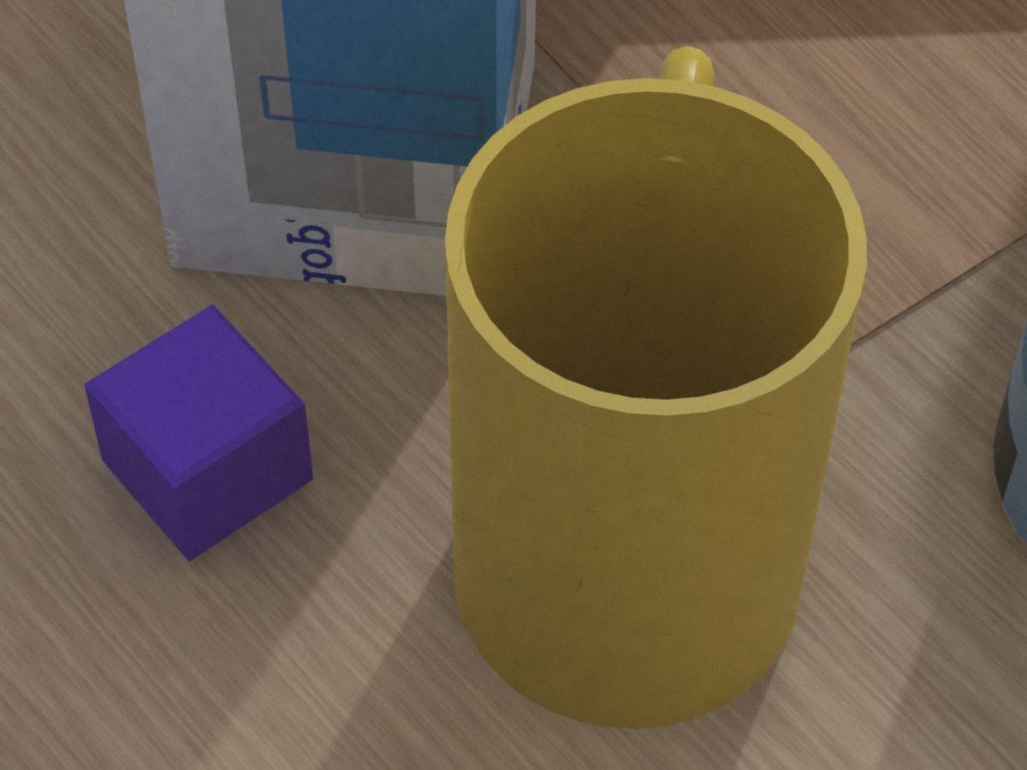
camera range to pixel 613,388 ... 0.523 metres.
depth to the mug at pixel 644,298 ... 0.497 metres.
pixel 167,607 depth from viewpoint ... 0.516 metres.
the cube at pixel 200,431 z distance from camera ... 0.502 metres.
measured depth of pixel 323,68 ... 0.501 metres.
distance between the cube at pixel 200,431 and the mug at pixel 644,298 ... 0.090 metres.
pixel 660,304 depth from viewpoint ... 0.498 metres.
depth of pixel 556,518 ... 0.443 metres.
